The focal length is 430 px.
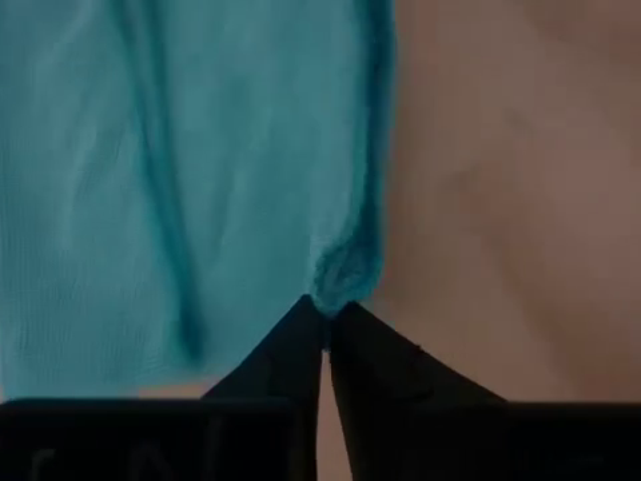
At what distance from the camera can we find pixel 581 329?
13.4 cm

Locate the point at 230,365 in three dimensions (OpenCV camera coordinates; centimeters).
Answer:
(-3.4, 4.7, 16.1)

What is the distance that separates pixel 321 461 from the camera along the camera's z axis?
148mm

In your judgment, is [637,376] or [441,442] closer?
[441,442]

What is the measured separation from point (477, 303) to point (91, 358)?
15.2cm

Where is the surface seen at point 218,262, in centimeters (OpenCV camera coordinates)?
(-4.0, 0.9, 16.5)

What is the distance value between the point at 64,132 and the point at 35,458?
0.188 m

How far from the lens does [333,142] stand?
15.6 cm

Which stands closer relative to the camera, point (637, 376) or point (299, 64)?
point (637, 376)

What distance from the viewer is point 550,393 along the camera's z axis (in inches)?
5.29

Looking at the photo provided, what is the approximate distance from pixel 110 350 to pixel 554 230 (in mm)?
170

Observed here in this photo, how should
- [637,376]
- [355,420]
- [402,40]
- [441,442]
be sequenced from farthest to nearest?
1. [402,40]
2. [637,376]
3. [355,420]
4. [441,442]

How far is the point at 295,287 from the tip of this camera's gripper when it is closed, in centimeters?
4.9

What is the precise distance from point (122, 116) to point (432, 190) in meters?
0.130

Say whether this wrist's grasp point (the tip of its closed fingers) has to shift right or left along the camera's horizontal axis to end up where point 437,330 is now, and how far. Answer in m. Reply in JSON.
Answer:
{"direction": "right", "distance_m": 0.035}

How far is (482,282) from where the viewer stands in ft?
0.466

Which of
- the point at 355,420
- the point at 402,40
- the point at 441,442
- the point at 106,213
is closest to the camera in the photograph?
the point at 441,442

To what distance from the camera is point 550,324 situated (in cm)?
13.6

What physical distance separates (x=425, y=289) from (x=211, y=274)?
0.079m

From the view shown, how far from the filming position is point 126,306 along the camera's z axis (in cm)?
17.2

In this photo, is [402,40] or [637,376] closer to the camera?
[637,376]

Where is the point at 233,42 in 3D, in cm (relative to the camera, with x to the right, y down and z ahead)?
(-3.5, -7.8, 16.8)

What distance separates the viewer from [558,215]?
0.139m

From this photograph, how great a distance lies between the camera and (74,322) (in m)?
0.176

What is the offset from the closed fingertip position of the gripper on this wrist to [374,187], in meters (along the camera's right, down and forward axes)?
(0.016, -0.038, 0.043)

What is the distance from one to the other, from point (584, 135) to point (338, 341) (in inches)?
4.15

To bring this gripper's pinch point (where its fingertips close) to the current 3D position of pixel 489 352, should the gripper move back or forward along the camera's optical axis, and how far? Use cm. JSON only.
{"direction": "forward", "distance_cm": 3.0}
